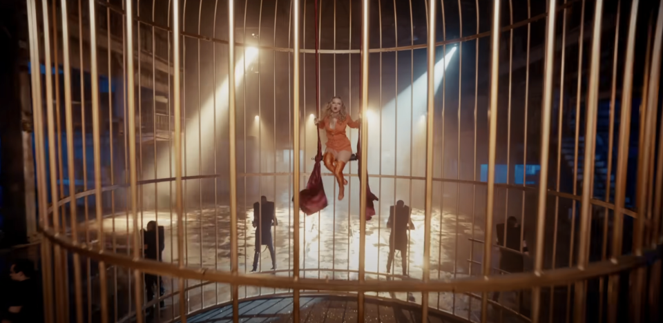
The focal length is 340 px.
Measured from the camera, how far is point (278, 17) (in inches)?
392

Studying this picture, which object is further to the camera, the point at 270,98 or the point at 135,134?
the point at 270,98

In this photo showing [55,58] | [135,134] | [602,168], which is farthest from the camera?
[602,168]

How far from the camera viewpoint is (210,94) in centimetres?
1163

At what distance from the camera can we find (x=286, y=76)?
38.9 ft

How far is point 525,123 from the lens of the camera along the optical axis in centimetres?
247

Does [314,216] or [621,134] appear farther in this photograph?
[314,216]

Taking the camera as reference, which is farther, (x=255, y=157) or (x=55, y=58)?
(x=255, y=157)

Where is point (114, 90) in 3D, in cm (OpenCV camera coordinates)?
(-518, -169, 822)

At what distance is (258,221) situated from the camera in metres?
3.95

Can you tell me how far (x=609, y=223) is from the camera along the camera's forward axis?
388 cm

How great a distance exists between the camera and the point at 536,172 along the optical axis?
696 cm

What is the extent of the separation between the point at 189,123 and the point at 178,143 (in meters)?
10.8

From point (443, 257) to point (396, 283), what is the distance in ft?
15.4

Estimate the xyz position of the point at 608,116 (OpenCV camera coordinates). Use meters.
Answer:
(3.67, -0.59, 4.58)

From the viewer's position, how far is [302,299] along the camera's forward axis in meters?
3.36

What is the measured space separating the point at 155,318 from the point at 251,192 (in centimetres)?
957

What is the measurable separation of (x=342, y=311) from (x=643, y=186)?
2.53 meters

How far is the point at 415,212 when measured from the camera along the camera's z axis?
898 cm

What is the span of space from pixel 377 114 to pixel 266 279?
11.9 m

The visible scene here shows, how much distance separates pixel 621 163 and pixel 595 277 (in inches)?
15.5

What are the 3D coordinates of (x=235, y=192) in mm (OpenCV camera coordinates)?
(-281, 92, 1012)

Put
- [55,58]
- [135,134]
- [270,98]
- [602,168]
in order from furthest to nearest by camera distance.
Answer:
[270,98] → [602,168] → [55,58] → [135,134]
